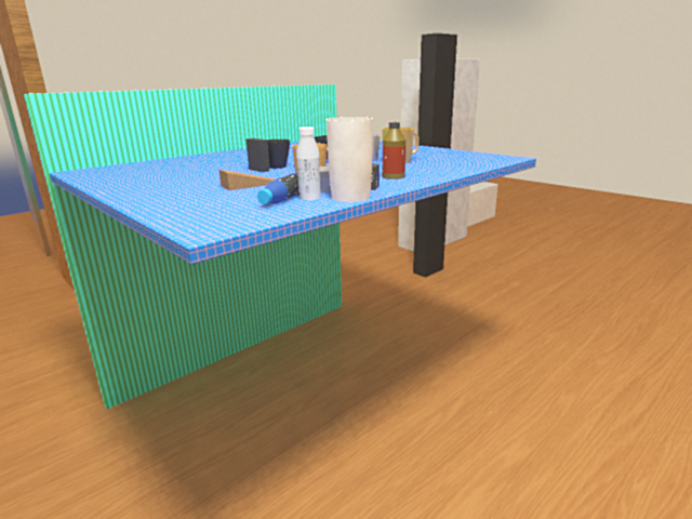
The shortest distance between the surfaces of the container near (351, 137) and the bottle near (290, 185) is 7 centimeters.
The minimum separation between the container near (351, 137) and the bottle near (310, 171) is 2 centimeters.
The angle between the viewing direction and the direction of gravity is 69 deg.
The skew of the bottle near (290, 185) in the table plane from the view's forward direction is 23 deg.
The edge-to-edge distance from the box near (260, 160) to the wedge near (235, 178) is 11 centimeters.
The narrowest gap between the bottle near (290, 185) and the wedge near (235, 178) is 11 centimeters.
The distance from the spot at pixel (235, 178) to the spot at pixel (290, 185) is 20 centimeters.
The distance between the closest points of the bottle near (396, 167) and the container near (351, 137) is 17 centimeters.
